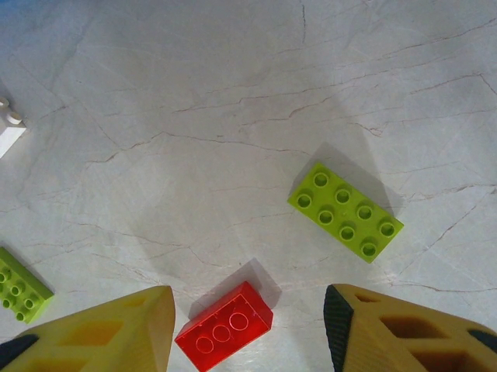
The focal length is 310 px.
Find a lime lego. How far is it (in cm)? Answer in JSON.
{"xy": [345, 211], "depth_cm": 18.4}
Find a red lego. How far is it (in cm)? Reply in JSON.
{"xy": [224, 327], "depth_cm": 20.8}
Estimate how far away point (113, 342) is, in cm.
6.3
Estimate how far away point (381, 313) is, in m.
0.072
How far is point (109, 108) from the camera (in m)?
0.225
